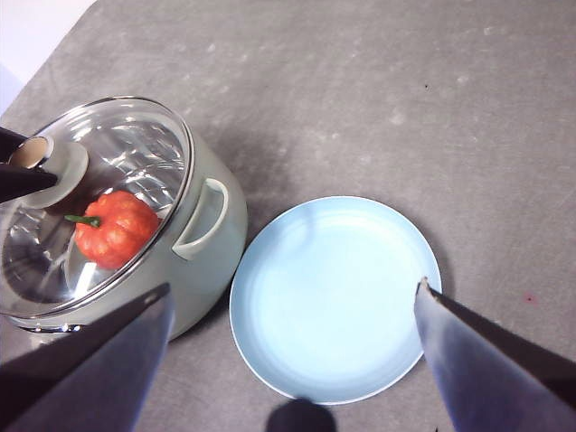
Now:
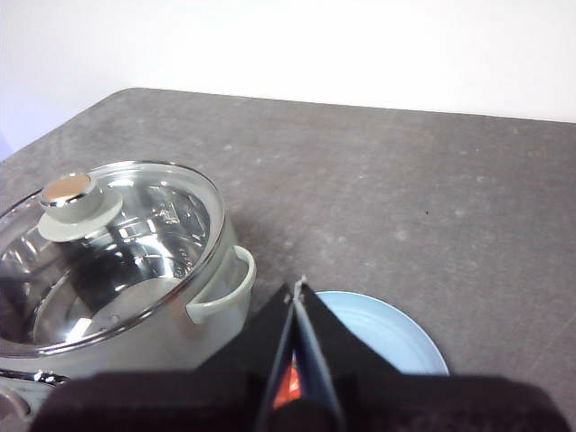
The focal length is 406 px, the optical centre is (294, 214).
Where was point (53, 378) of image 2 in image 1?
[79, 327]
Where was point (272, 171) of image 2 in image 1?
[259, 67]
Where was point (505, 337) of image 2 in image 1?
[503, 215]
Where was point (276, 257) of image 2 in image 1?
[271, 167]
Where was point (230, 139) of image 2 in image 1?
[212, 37]
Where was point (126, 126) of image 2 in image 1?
[108, 43]
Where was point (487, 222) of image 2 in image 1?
[493, 86]
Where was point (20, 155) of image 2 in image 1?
[21, 100]
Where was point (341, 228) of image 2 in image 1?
[334, 122]
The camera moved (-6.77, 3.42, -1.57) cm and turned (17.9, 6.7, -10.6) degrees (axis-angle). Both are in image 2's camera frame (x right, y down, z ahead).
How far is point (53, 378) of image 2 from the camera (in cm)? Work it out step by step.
Same point in image 1: (79, 327)
Lens distortion: small
Without the rotation = (79, 327) rotated by (-17.9, -6.7, 10.6) degrees = (-59, 439)
Shift in x = -59 - 53 = -112 px
Pixels from centre = -59 - 294 = -353 px
Depth = (focal length × move right - pixels from centre × move ahead) / shift = (406 × (-6.77) - (-353) × (-1.57)) / (-112) = (-2748.62 - 554.21) / (-112) = -3302.83 / (-112) = 29.5 cm
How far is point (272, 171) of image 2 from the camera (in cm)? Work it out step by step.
Same point in image 1: (259, 67)
Lens distortion: small
Without the rotation = (259, 67) rotated by (-17.9, -6.7, 10.6) degrees = (229, 190)
Shift in x = 229 - 272 = -43 px
Pixels from centre = 229 - 294 = -65 px
Depth = (focal length × move right - pixels from centre × move ahead) / shift = (406 × (-6.77) - (-65) × (-1.57)) / (-43) = (-2748.62 - 102.05) / (-43) = -2850.67 / (-43) = 66.3 cm
